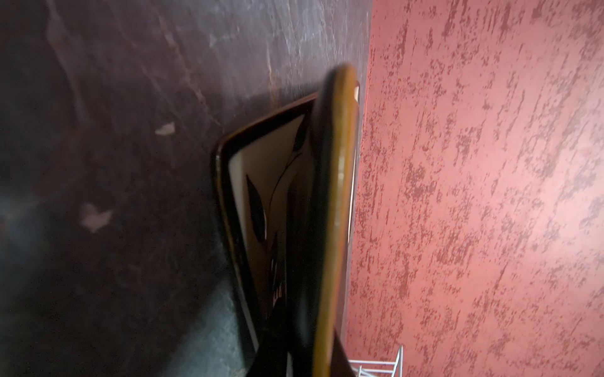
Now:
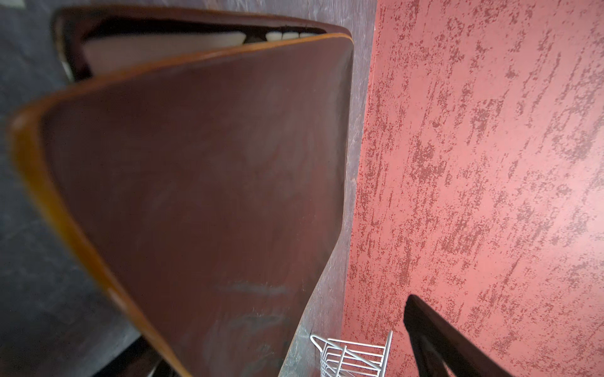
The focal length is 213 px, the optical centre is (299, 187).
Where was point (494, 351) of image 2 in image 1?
[490, 354]
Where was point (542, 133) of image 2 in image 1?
[515, 155]
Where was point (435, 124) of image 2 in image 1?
[424, 149]
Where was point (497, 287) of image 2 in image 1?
[489, 293]
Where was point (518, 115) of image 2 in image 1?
[495, 140]
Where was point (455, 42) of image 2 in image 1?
[438, 79]
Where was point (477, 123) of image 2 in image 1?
[461, 148]
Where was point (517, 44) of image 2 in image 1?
[489, 82]
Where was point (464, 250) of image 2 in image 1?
[458, 261]
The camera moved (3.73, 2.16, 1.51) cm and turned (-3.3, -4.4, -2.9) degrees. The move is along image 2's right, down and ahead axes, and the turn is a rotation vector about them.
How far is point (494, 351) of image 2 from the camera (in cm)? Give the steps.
Match in image 1: (490, 354)
Lens distortion: small, but non-square pixels can throw off triangulation
Estimated depth ≈ 43.5 cm
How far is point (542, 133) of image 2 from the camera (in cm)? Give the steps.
Match in image 1: (515, 155)
Lens distortion: small
Corrected for the turn = (515, 155) rotated by (3.3, 4.4, 2.9) degrees = (555, 151)
Shift in y = 151 - 133 = 18 px
Pixels from centre = 151 - 187 = -36 px
Depth = (focal length × move down - pixels from centre × move ahead) / shift = (213 × 2.16 - (-36) × 1.51) / 18 = (460.08 - (-54.36)) / 18 = 514.44 / 18 = 28.6 cm
